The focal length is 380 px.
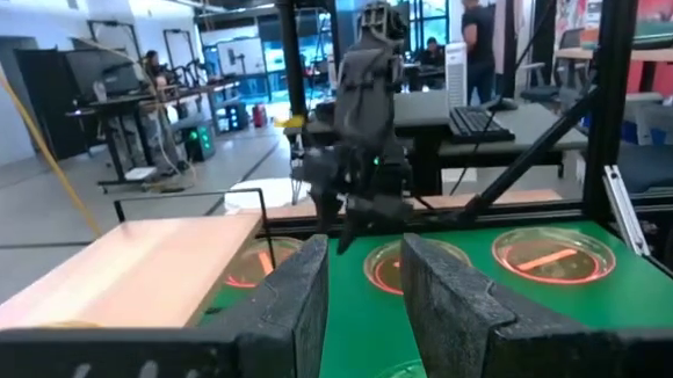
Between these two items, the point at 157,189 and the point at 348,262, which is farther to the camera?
the point at 157,189

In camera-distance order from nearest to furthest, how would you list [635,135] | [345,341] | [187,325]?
[187,325] → [345,341] → [635,135]

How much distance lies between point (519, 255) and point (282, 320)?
1.915ft

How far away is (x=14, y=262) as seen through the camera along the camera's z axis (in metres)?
2.328

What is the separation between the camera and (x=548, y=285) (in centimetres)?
50.0

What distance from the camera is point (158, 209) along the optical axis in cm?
297.5

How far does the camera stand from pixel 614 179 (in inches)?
24.34

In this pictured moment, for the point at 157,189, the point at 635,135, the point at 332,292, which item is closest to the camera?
the point at 332,292

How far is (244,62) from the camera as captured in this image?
15.225 feet

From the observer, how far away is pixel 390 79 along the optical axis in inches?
17.42

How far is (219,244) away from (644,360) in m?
0.402

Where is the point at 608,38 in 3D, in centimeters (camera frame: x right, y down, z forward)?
(40.8, -22.6, 56.3)

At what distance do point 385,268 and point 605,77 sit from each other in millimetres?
449

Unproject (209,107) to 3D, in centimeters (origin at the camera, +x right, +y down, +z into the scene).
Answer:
(-159.9, -102.9, 470.2)

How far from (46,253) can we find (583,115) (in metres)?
2.965

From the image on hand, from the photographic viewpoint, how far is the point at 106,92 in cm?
364.0

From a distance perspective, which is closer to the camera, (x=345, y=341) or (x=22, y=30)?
(x=345, y=341)

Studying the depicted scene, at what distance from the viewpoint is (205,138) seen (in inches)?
169.78

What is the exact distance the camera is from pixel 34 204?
3.423 meters

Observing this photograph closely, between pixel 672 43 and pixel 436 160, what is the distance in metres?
1.830

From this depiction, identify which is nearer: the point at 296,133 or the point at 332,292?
the point at 332,292

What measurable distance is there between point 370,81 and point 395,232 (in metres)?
0.335

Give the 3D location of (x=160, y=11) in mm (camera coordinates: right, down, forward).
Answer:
(-2156, -2184, 4553)
